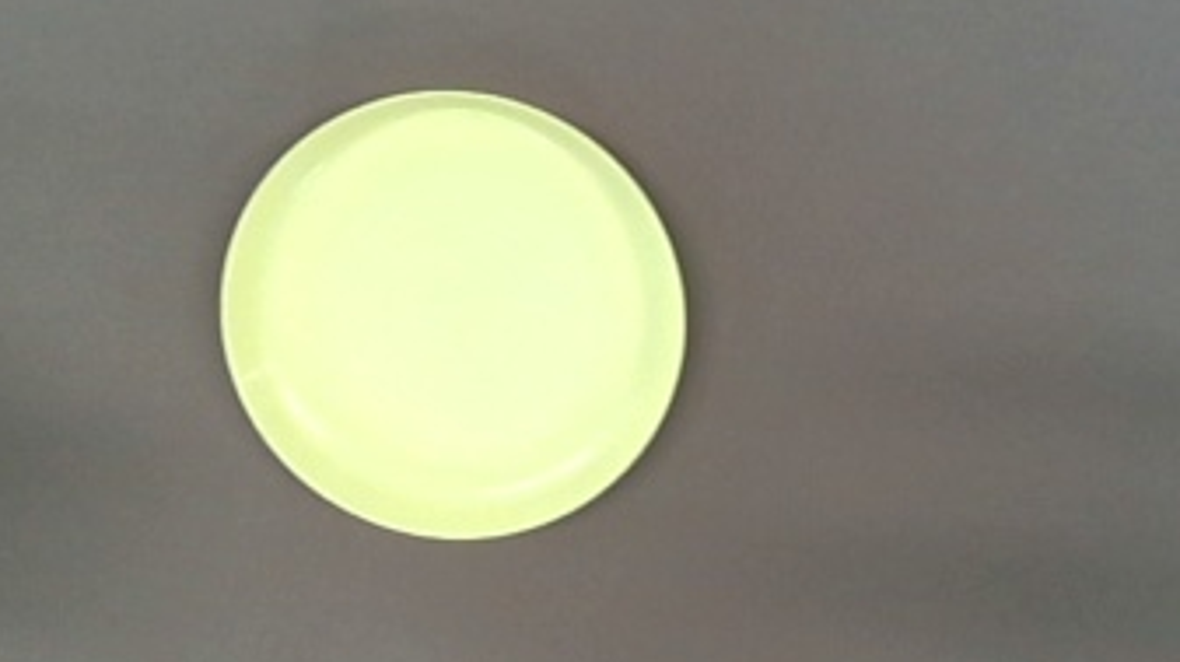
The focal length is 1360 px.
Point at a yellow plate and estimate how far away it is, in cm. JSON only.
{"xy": [453, 285], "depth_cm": 55.2}
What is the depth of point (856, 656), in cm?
59.9
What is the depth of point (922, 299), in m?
0.553
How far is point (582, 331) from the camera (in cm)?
55.5
